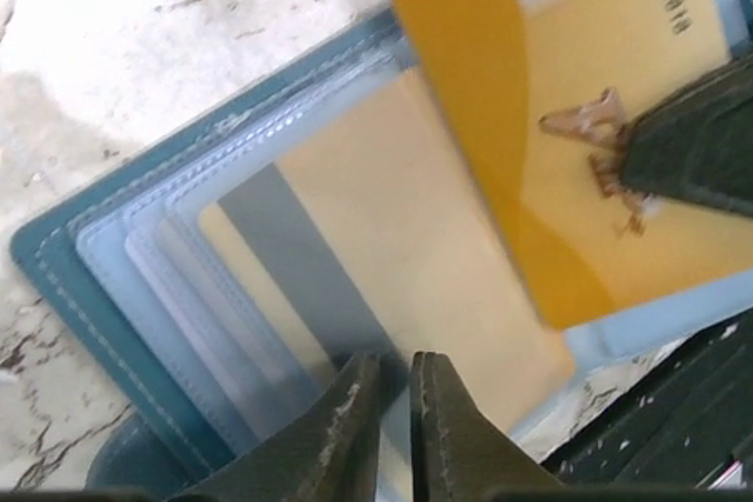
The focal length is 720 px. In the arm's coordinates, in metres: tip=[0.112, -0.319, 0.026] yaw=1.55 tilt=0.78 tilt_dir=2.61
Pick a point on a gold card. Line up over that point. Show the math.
Gold card: at (562, 25)
Spot straight below the gripper: (383, 356)
Error right in the picture ≈ 0.029 m
Error up in the picture ≈ 0.068 m
Picture right, in the arm's axes = (cos(yaw), sin(yaw)) = (cos(1.55), sin(1.55)) = (0.021, 1.000)
Picture up, in the arm's axes = (-sin(yaw), cos(yaw)) = (-1.000, 0.021)
Move = error right × picture right + error up × picture up = 0.029 × (0.021, 1.000) + 0.068 × (-1.000, 0.021) = (-0.067, 0.030) m
New position = tip + move = (0.112, -0.319) + (-0.067, 0.030) = (0.045, -0.289) m
Distance to move = √((-0.067)² + 0.030²) = 0.073 m
Lined up already (within 0.02 m)? 0.073 ≥ 0.02, so no
